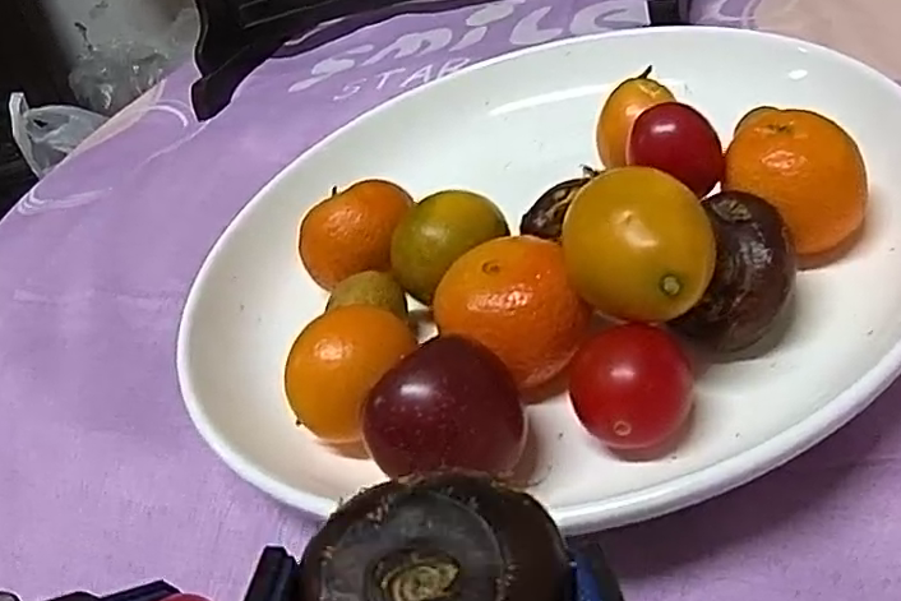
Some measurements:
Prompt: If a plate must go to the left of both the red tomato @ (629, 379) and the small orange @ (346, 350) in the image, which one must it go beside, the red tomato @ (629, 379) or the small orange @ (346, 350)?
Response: the small orange

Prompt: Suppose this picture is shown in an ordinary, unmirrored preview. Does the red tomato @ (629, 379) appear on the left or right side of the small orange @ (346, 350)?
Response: right

